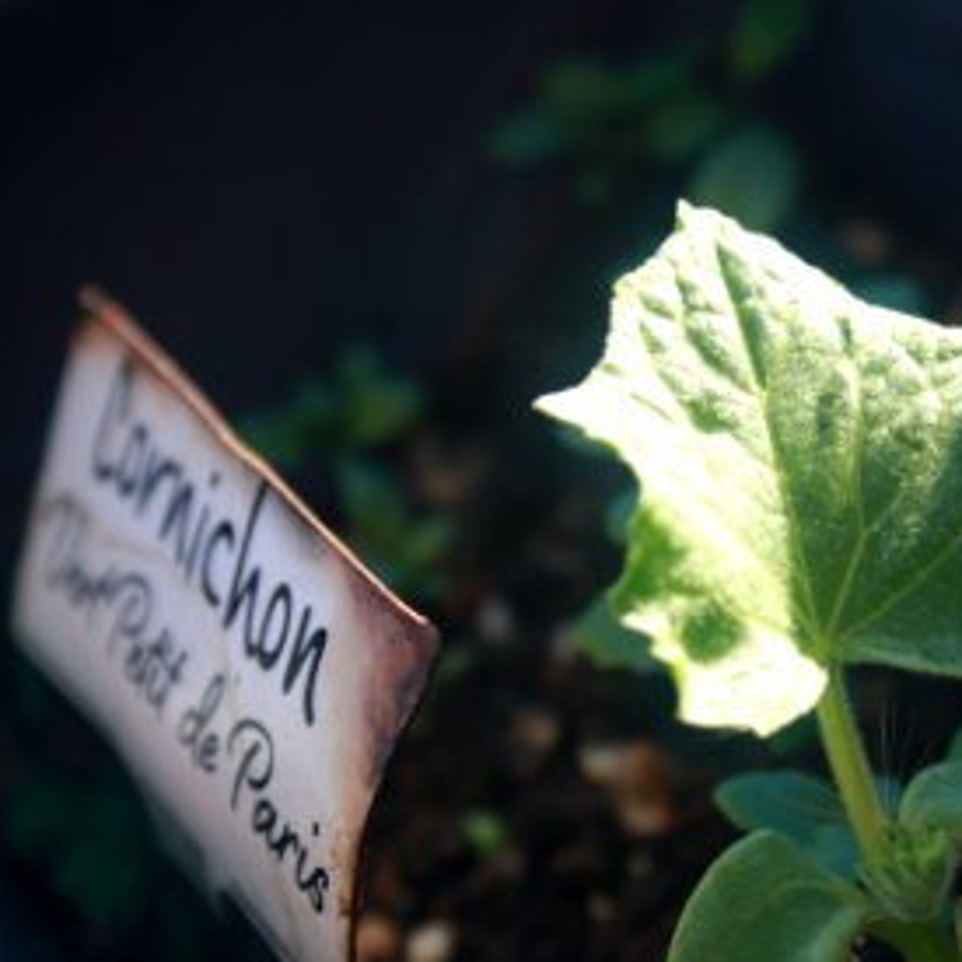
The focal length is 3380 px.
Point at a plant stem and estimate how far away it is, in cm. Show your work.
Location: (851, 771)
Opposite edges: (830, 669), (879, 862)
Apparent size = √((879 - 830)² + (862 - 669)²) = 199 px
Real size ≈ 1.8 cm
Depth = focal length · real size / apparent size = 3380 · 1.8 / 199 = 30.6 cm
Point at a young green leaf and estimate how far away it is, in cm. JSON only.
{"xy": [827, 481], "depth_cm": 29.2}
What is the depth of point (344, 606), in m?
0.304
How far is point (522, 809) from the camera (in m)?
0.399
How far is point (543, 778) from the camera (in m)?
0.403
